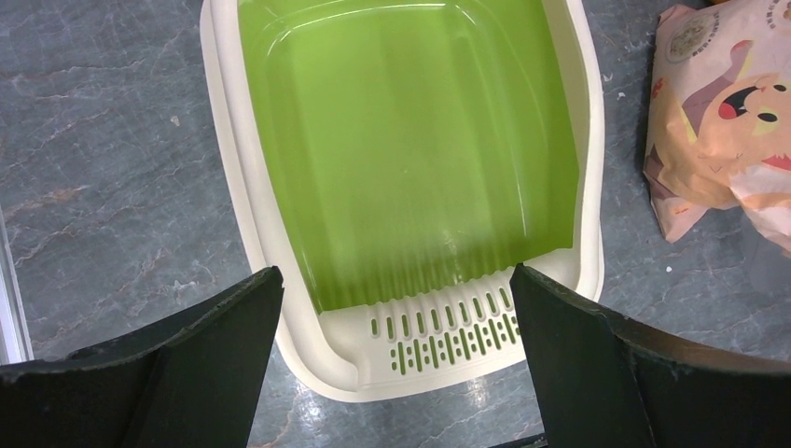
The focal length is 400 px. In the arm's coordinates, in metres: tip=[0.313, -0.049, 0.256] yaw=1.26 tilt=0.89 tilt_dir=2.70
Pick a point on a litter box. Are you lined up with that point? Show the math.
Litter box: pixel (408, 111)
Spot straight below the gripper: (358, 245)
Offset right in the picture: about 0.047 m
Offset up in the picture: about 0.131 m
Picture right, in the arm's axes = (cos(yaw), sin(yaw)) = (cos(1.26), sin(1.26)) = (0.306, 0.952)
Picture up, in the arm's axes = (-sin(yaw), cos(yaw)) = (-0.952, 0.306)
Move = offset right * picture right + offset up * picture up = 0.047 * (0.306, 0.952) + 0.131 * (-0.952, 0.306) = (-0.110, 0.085) m
Goal = tip + move = (0.313, -0.049) + (-0.110, 0.085) = (0.203, 0.036) m
Length of the move = sqrt((-0.110)^2 + 0.085^2) = 0.139 m
Lined up (within 0.02 m)? 0.139 >= 0.02, so no
